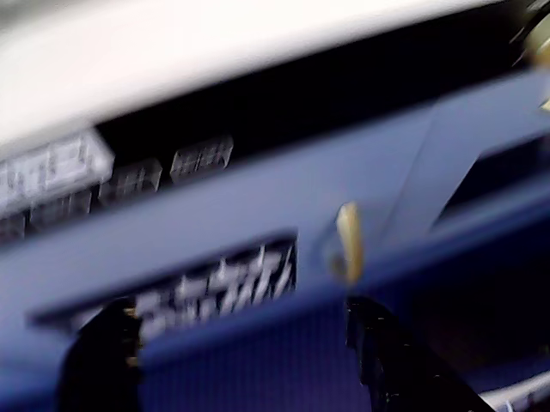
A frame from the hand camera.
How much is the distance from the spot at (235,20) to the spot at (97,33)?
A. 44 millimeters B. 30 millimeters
A

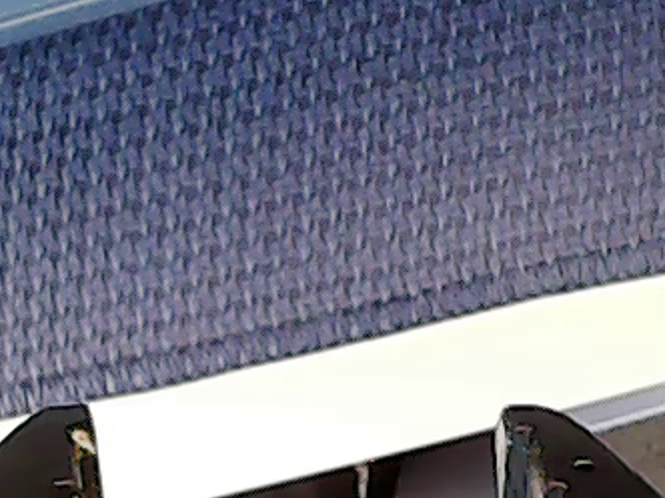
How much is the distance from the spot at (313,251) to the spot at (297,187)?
16 millimeters

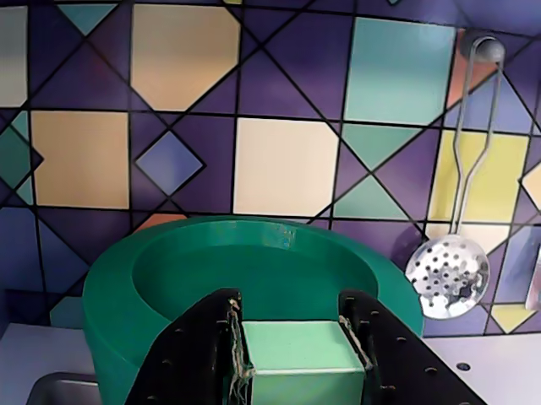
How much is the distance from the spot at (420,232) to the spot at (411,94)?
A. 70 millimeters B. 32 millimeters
A

